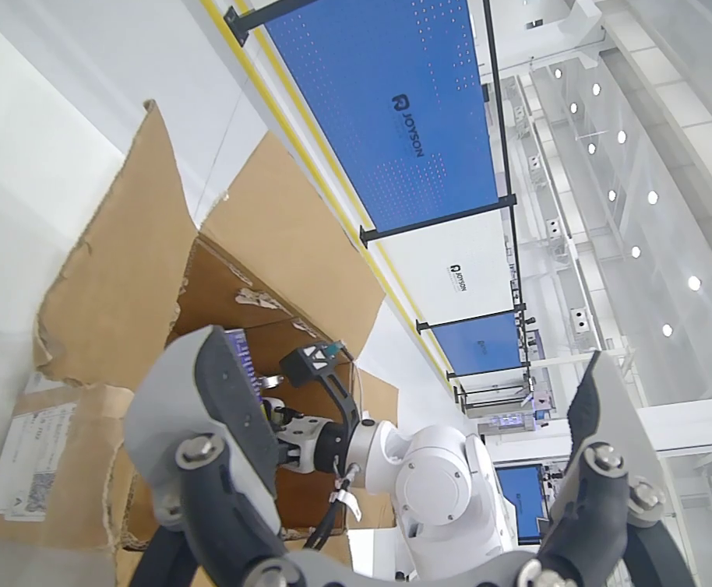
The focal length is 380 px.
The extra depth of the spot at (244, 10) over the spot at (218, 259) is 164.6 centimeters.
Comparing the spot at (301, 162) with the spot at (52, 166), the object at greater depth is the spot at (301, 162).
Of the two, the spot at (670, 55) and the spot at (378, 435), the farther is the spot at (670, 55).
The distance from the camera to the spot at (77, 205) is 42.3 centimeters.
